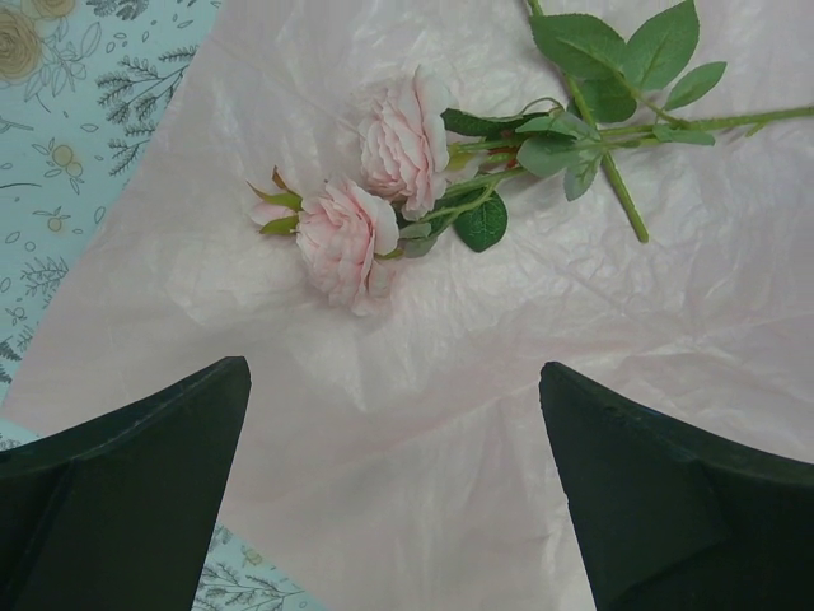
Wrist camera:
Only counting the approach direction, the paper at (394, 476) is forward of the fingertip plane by 44 millimeters.
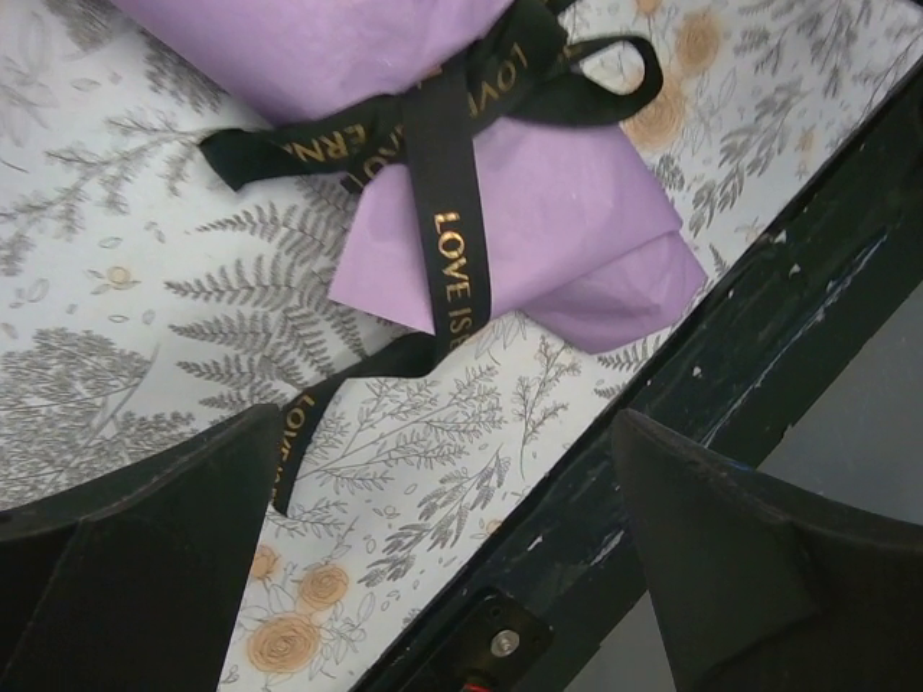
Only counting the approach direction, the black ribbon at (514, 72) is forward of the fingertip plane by 129 millimeters.
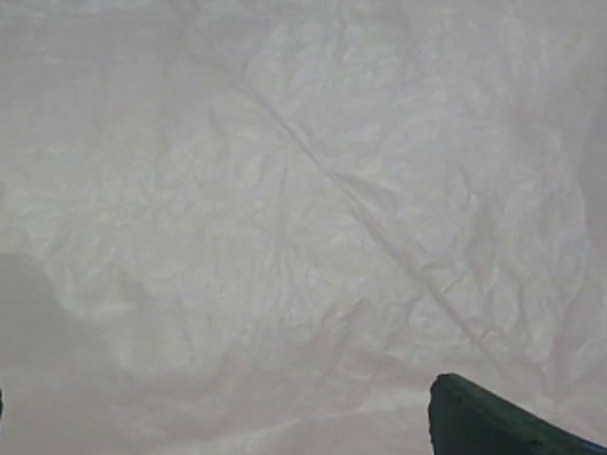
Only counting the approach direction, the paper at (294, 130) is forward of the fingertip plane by 215 millimeters.
